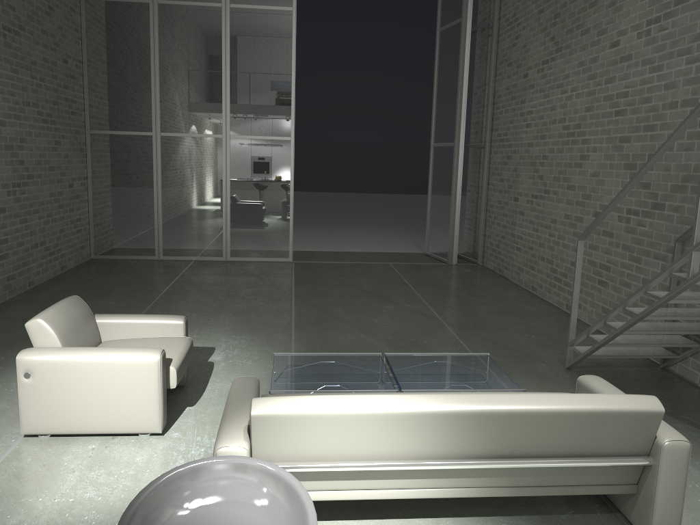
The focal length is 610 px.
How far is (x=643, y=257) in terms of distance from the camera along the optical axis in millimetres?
5649

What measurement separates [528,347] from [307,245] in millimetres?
6846

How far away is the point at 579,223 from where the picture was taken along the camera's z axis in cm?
693

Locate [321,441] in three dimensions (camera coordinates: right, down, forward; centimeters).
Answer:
(-12, 76, 257)

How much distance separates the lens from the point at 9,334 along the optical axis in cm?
566

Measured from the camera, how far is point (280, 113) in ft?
31.7

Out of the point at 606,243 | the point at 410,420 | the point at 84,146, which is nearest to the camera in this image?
the point at 410,420

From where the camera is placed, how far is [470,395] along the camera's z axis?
2.62 m

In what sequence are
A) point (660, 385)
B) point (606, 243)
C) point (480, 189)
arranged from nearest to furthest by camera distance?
point (660, 385) < point (606, 243) < point (480, 189)

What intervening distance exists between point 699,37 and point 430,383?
360 cm

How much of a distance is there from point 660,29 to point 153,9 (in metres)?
7.15

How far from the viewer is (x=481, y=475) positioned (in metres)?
2.74

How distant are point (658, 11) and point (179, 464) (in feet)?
17.9

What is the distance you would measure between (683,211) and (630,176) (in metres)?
0.91

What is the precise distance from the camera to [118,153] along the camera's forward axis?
9.54 metres

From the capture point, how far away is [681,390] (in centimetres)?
476

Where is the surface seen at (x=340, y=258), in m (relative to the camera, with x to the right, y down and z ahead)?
(-0.17, -0.08, 10.64)

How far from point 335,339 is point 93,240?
5.68m

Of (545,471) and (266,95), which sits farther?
(266,95)

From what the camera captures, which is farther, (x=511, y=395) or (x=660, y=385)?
(x=660, y=385)

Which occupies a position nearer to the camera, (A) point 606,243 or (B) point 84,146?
(A) point 606,243

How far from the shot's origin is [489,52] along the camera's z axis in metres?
9.91

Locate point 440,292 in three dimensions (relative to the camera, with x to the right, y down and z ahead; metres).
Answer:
(1.21, 0.40, 8.10)
